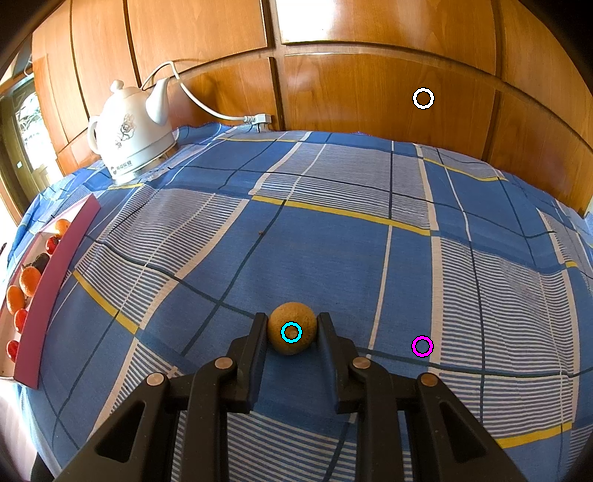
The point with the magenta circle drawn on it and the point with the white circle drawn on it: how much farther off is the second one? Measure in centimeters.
14.3
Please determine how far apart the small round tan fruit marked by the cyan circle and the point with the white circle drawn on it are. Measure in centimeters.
38.6
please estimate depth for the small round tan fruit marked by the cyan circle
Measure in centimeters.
10.5
